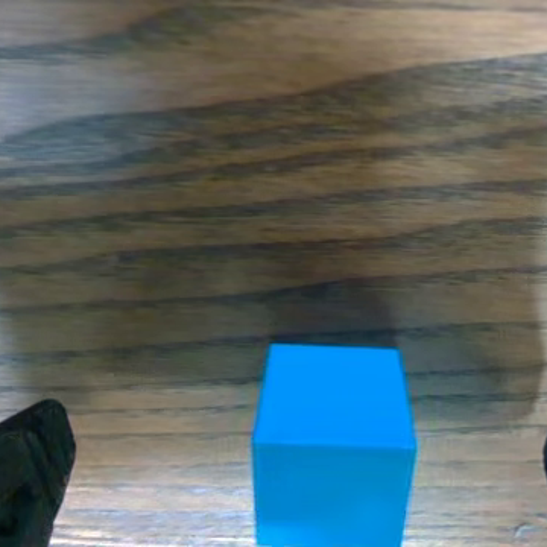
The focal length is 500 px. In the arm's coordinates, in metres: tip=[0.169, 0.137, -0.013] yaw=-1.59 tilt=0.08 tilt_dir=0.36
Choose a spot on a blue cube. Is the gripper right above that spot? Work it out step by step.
Blue cube: at (335, 433)
Spot straight below the gripper: (307, 431)
Error right in the image ≈ 0.005 m
Error up in the image ≈ 0.015 m
Image right, in the arm's axes = (cos(yaw), sin(yaw)) = (cos(-1.59), sin(-1.59)) = (-0.019, -1.000)
Image up, in the arm's axes = (-sin(yaw), cos(yaw)) = (1.000, -0.019)
Move = error right × image right + error up × image up = 0.005 × (-0.019, -1.000) + 0.015 × (1.000, -0.019) = (0.015, -0.005) m
Target = tip + move = (0.169, 0.137) + (0.015, -0.005) = (0.184, 0.132) m
Distance to move = √(0.015² + (-0.005)²) = 0.016 m
Lined up (within 0.02 m)? 0.016 < 0.02, so yes
